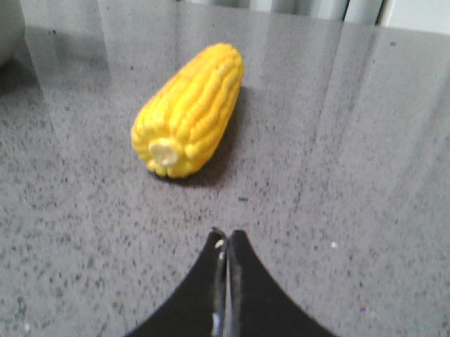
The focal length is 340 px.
The real-world width of the bright yellow corn cob is close to 5.2 centimeters.
The bright yellow corn cob sits 19.3 centimeters from the camera.
